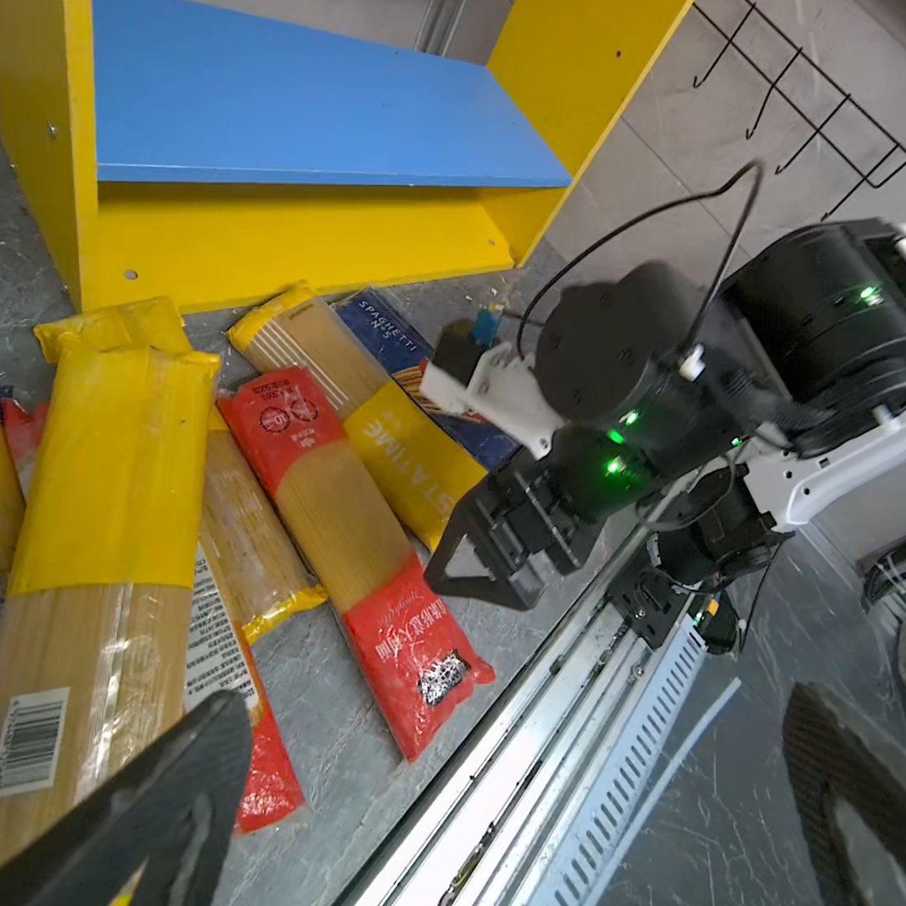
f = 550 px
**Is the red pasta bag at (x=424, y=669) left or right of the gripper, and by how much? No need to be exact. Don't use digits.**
Sixty-three millimetres to the left.

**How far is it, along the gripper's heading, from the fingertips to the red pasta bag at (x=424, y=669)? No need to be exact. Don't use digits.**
Two hundred five millimetres.

